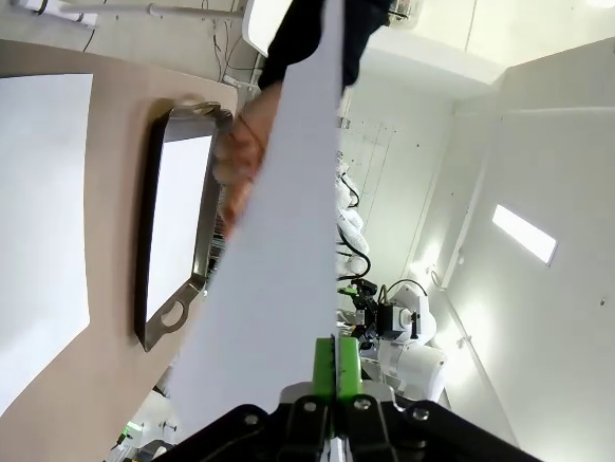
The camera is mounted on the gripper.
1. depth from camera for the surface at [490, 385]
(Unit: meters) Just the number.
2.68
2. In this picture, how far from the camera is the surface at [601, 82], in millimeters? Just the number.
1730
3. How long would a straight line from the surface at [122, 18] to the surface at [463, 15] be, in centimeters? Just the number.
464
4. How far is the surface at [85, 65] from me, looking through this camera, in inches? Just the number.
12
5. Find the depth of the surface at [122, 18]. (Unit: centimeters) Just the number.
146
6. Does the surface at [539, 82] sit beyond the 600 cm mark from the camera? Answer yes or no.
no
